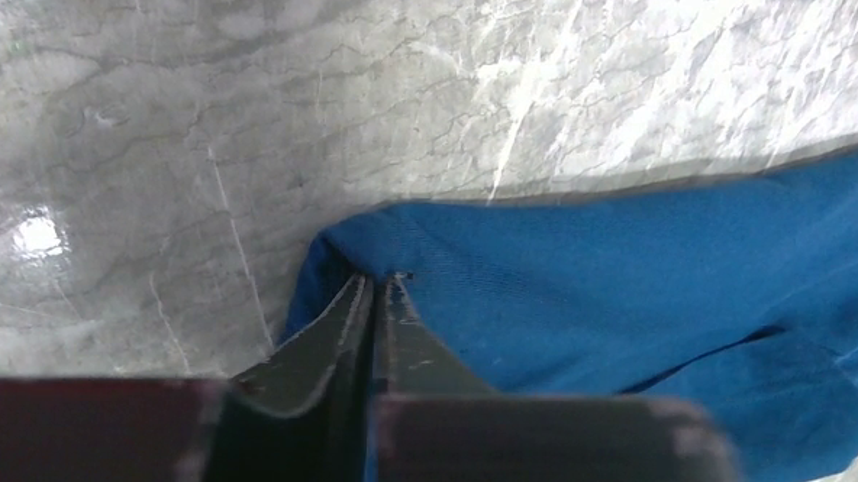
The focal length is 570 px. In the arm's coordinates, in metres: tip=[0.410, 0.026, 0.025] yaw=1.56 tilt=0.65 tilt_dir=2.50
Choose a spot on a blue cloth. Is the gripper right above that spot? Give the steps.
Blue cloth: at (715, 296)
Spot straight below the gripper: (359, 265)
Error right in the picture ~ 0.136 m
Error up in the picture ~ -0.034 m
Picture right, in the arm's axes = (cos(yaw), sin(yaw)) = (cos(1.56), sin(1.56)) = (0.011, 1.000)
Picture up, in the arm's axes = (-sin(yaw), cos(yaw)) = (-1.000, 0.011)
Move = error right * picture right + error up * picture up = 0.136 * (0.011, 1.000) + (-0.034) * (-1.000, 0.011) = (0.035, 0.136) m
Goal = tip + move = (0.410, 0.026) + (0.035, 0.136) = (0.445, 0.162) m
Distance to move = sqrt(0.035**2 + 0.136**2) = 0.140 m
Lined up (within 0.02 m)? 0.140 >= 0.02, so no
